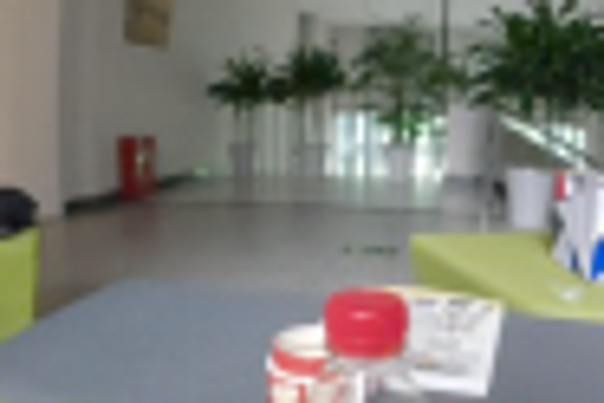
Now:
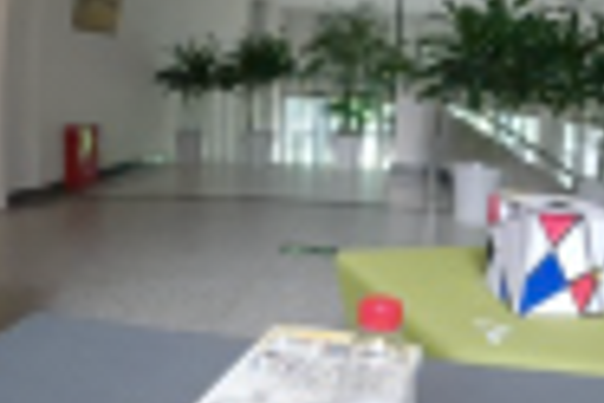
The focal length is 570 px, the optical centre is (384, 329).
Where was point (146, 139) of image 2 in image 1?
[199, 152]
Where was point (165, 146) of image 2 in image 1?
[219, 159]
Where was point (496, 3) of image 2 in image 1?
[543, 9]
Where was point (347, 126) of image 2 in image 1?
[399, 138]
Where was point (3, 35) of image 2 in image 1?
[55, 47]
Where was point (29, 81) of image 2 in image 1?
[83, 92]
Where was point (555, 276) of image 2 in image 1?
out of view
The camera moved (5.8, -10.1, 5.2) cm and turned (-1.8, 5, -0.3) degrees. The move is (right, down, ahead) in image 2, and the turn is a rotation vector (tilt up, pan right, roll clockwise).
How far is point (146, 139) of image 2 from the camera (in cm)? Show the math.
Match in image 1: (199, 152)
Lens distortion: too large to triangulate
Depth: about 585.2 cm
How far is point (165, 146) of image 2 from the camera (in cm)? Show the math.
Match in image 1: (219, 159)
Lens distortion: too large to triangulate
Depth: about 629.1 cm
